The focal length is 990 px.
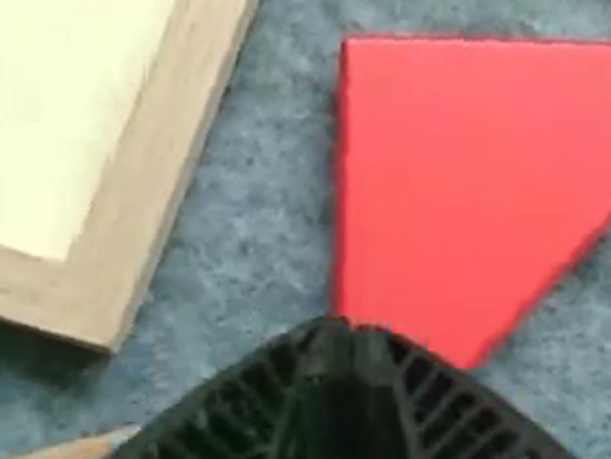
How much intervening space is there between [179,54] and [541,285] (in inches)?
2.52

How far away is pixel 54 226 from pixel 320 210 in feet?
0.13

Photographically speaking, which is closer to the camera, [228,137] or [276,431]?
[276,431]

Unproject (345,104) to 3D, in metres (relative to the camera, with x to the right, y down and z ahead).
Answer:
(0.006, -0.019, 0.148)

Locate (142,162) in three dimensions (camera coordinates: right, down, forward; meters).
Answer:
(-0.023, -0.010, 0.146)

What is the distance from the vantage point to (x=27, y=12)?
0.516 ft

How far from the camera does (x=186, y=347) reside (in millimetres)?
148

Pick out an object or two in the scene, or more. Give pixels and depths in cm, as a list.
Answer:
- red triangle (504,157): 14.5 cm

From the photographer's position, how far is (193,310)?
149 mm

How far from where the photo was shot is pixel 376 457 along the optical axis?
0.11 metres

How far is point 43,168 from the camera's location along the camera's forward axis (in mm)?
153

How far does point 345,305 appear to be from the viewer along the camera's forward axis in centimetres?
14.1

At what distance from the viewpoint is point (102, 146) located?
0.505 feet

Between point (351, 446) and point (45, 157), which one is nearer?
point (351, 446)

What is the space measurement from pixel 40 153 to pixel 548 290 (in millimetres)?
79

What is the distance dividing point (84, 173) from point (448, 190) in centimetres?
5.4

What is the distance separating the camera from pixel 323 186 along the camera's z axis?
15.3cm

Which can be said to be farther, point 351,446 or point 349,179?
point 349,179
